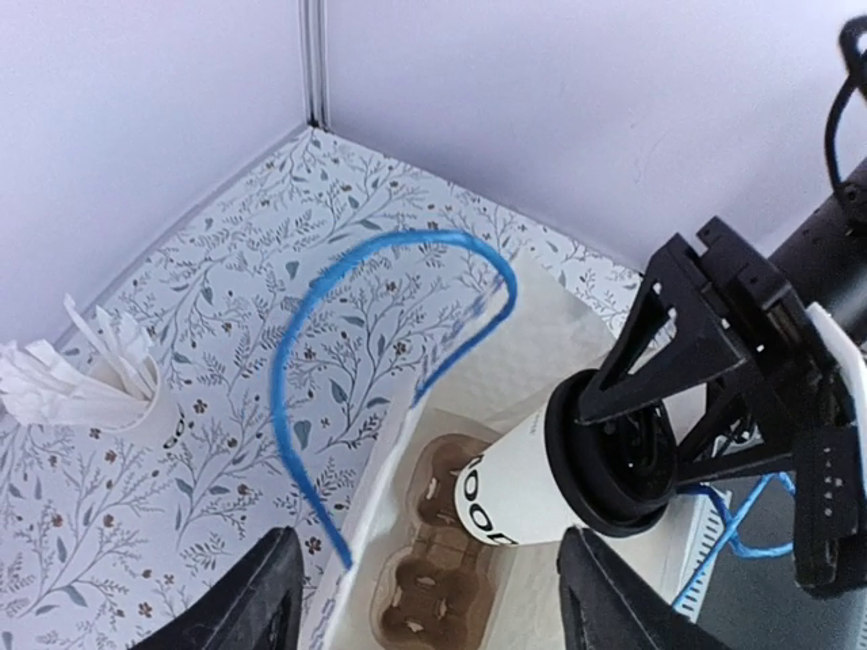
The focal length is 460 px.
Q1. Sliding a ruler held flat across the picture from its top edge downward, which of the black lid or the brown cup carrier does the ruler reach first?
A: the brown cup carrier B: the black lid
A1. B

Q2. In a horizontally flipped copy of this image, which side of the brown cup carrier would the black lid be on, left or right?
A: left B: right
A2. A

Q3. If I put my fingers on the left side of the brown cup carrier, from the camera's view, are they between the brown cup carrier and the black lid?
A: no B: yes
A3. A

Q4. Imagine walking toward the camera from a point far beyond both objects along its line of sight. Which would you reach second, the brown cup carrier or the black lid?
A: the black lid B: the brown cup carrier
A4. A

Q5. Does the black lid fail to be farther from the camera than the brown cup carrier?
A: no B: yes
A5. B

